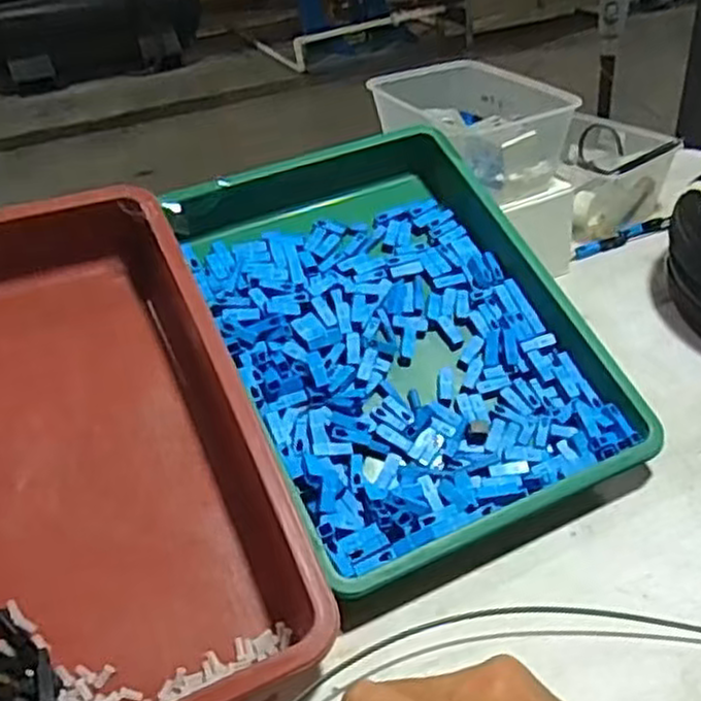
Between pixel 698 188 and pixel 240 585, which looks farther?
pixel 698 188

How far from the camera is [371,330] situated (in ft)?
1.752

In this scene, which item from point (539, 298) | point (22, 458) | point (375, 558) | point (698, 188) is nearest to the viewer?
point (375, 558)

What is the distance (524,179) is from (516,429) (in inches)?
9.69

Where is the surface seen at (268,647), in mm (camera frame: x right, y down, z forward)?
(-45, 162, 409)

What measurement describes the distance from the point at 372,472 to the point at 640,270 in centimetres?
36.4

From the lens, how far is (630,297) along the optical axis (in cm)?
65.8

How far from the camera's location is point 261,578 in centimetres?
43.3

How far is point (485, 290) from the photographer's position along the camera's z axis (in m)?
0.558

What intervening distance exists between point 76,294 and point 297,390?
172mm

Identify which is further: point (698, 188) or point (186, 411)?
point (698, 188)

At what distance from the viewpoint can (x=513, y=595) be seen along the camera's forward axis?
418 mm

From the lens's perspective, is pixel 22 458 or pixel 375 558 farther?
pixel 22 458

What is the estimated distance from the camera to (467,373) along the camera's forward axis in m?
0.522

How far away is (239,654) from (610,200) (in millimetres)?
561

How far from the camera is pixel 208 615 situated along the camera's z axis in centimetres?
42.2

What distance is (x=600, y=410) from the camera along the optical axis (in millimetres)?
496

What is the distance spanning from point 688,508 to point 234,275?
0.341m

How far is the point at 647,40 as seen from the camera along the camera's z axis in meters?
1.828

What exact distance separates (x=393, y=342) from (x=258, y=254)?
0.399 feet

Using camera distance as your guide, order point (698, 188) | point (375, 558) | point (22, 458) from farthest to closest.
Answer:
1. point (698, 188)
2. point (22, 458)
3. point (375, 558)

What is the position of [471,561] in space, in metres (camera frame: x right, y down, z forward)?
(0.072, 0.125, 0.442)

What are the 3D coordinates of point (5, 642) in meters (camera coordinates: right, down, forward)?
(-0.180, 0.153, 0.402)
